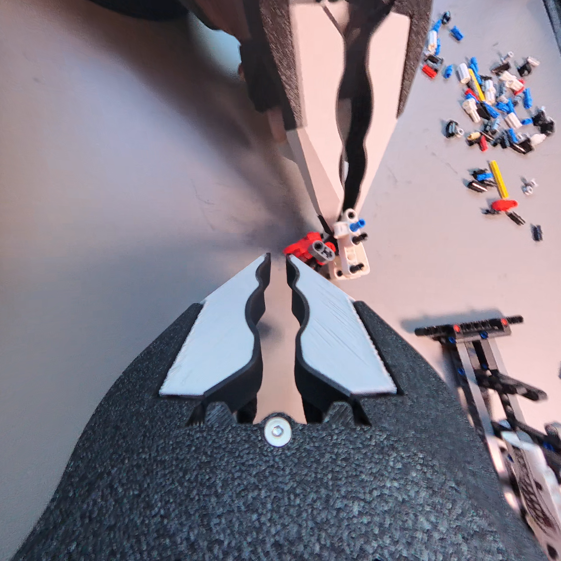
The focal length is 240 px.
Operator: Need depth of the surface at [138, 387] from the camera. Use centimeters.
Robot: ~6.4cm
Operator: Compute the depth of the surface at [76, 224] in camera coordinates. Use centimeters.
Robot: ~14.5cm
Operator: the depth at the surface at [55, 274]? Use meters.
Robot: ~0.138m
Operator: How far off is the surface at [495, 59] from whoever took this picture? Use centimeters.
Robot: ~27.1cm
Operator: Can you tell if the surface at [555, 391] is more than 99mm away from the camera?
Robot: yes
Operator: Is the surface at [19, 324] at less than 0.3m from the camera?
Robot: yes
